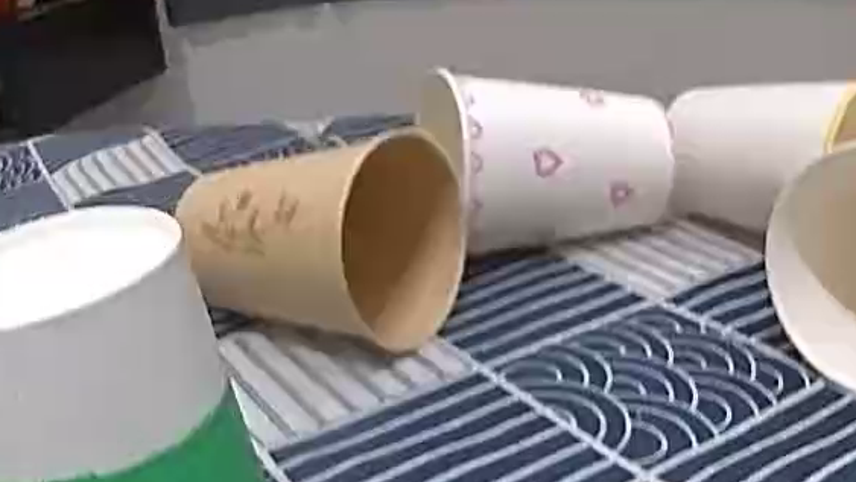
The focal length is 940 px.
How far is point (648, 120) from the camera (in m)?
0.350
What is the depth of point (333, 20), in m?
1.095
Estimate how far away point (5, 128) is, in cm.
96.3
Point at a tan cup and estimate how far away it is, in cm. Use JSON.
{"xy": [266, 260], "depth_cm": 28.6}
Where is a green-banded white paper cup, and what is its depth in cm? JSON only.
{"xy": [64, 342], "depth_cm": 13.7}
